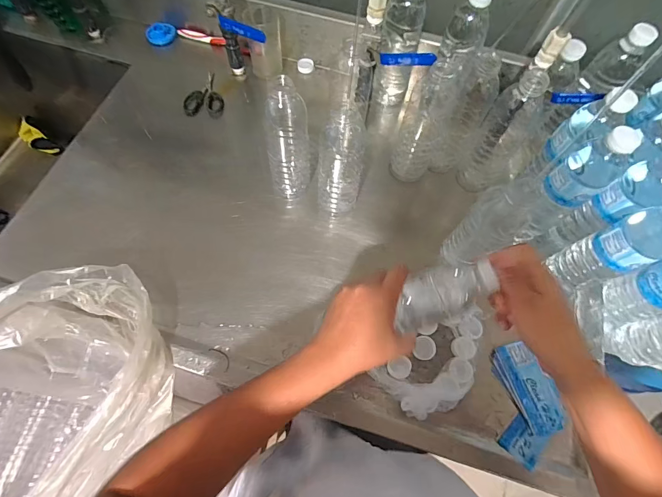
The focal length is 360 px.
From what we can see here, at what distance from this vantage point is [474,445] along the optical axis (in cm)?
45.1

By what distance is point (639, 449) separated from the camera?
27.8 cm

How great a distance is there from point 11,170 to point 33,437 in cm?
79.0

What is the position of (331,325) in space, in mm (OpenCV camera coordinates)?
(1, 77, 353)

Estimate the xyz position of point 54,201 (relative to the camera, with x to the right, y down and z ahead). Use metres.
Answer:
(-0.466, -0.079, 0.600)

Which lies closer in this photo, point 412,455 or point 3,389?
point 412,455

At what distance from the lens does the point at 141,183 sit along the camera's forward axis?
2.181 ft

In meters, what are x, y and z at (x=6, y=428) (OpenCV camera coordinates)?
(-0.610, 0.339, 0.669)

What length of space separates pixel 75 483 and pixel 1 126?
1.096 m

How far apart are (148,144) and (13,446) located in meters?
0.581

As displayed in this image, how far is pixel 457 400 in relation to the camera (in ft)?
1.509

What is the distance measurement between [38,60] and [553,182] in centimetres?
104.8

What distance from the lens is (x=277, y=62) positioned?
2.213 feet

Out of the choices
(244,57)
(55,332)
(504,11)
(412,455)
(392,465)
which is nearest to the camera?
(392,465)

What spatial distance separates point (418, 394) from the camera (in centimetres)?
45.6

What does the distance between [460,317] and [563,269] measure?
17.7 cm

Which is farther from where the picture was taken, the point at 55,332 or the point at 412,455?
the point at 55,332

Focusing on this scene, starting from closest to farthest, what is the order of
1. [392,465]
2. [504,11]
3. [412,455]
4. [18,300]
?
1. [392,465]
2. [412,455]
3. [18,300]
4. [504,11]

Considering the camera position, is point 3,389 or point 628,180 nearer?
point 628,180

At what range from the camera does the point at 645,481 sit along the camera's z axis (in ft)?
0.898

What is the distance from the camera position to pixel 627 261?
0.418 m

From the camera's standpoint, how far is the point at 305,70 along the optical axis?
2.294 feet
